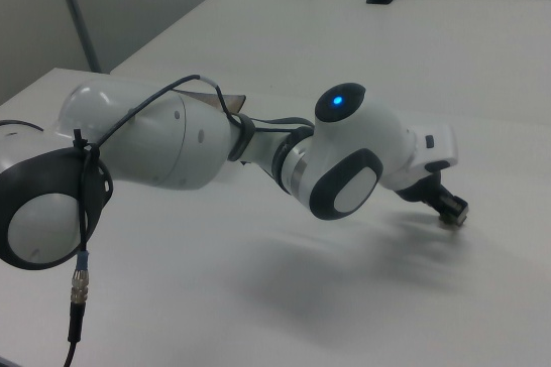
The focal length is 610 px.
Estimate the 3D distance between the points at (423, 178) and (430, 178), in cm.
1.7
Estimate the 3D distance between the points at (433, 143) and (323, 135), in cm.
16.7
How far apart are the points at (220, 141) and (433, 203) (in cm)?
41.7
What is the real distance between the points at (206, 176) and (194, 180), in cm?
1.4
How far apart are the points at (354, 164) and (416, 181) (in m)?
0.146
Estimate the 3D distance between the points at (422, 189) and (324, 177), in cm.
18.5
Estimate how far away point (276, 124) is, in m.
0.870
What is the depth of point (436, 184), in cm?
89.1
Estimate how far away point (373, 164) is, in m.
0.791
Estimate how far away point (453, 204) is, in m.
0.900
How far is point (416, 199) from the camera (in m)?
0.897
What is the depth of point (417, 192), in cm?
88.2
